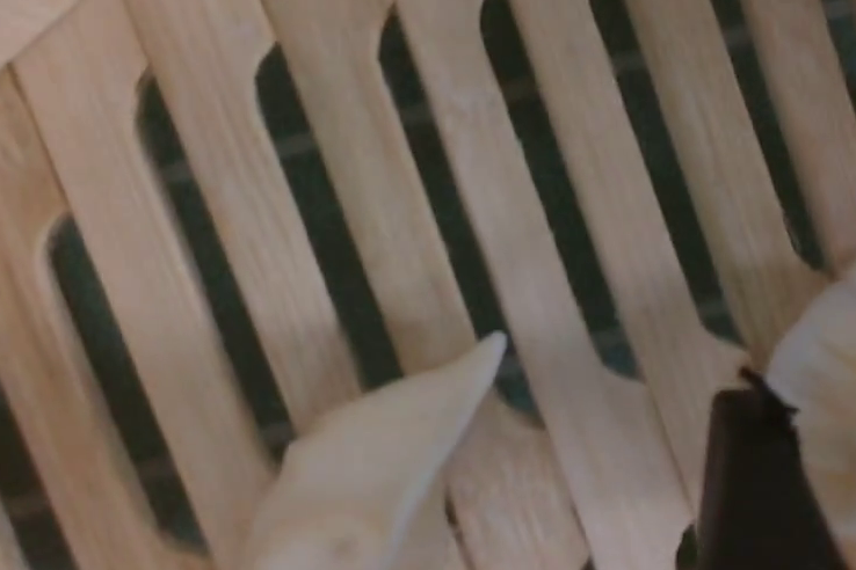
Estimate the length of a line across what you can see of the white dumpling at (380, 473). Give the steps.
Actual span ≈ 1.9 cm
Opposite edges: (288, 449), (443, 491)
Apparent span = √((443 - 288)² + (491 - 449)²) = 161 px
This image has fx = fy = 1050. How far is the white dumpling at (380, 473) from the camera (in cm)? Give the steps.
Distance = focal length · actual span / apparent span = 1050 · 1.9 / 161 = 12.4 cm
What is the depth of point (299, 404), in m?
0.127
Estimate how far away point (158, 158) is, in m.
0.126
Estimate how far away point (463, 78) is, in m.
0.128
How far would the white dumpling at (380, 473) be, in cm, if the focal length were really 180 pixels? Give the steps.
Distance = focal length · actual span / apparent span = 180 · 1.9 / 161 = 2.1 cm
